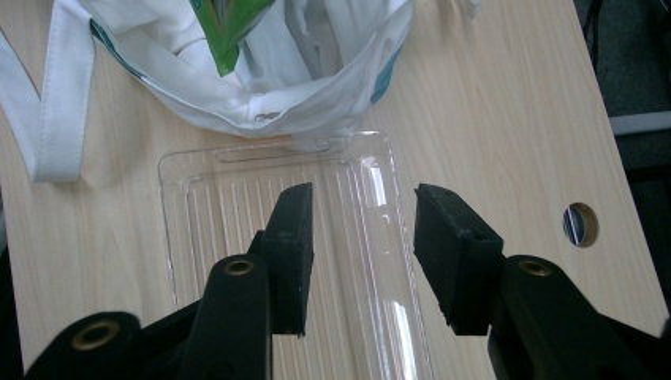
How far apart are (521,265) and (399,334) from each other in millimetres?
263

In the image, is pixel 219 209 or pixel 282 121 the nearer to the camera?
pixel 282 121

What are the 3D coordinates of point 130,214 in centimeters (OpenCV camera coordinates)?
(-16.2, 1.9, 27.1)

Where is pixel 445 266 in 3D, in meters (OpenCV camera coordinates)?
(0.026, 0.018, 0.081)

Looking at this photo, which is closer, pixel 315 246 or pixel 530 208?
pixel 315 246

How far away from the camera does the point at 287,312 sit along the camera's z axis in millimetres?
76

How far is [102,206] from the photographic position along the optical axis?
0.878 ft

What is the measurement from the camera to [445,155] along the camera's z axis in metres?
0.345

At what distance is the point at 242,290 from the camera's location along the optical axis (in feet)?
0.207

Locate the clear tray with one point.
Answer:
(206, 197)

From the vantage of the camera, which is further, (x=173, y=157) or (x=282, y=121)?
(x=173, y=157)

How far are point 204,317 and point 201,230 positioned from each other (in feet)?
0.793

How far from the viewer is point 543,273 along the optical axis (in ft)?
0.227

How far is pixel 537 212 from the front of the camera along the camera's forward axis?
362 millimetres

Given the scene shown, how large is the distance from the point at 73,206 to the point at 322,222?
196 mm

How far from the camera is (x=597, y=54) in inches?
49.44

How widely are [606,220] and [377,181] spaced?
10.87 inches

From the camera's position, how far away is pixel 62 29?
20.3cm
